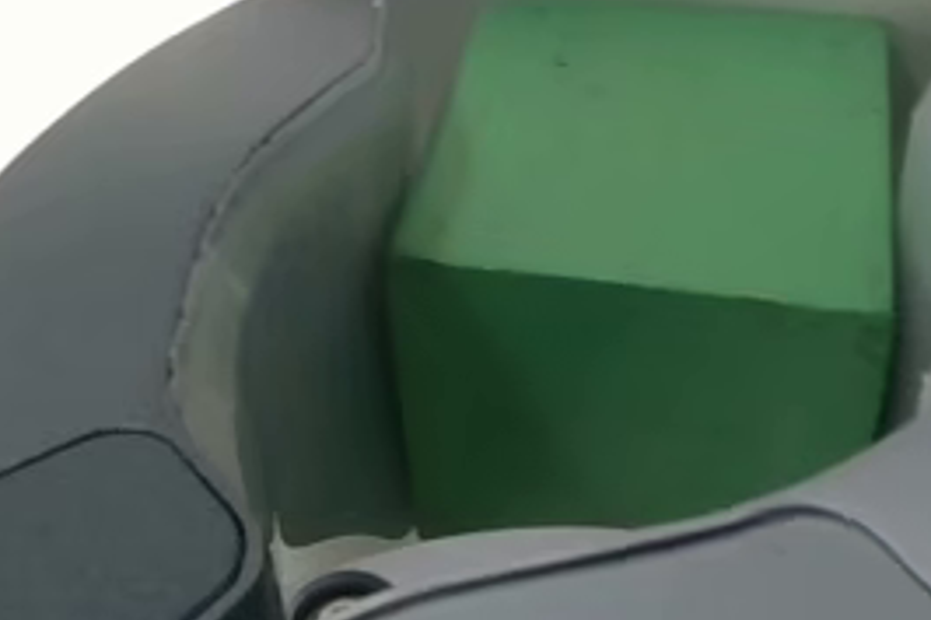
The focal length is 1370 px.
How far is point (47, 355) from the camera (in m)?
0.081
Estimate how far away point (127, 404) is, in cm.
7.7
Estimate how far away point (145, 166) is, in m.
0.094
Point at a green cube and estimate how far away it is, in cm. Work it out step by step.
Location: (649, 229)
Edges: (390, 266), (894, 266)
Size in pixels = 894 - 390 = 504 px
Actual size ≈ 3.8 cm
Distance from the camera = focal length · actual size / size in pixels = 1370 · 3.8 / 504 = 10.3 cm
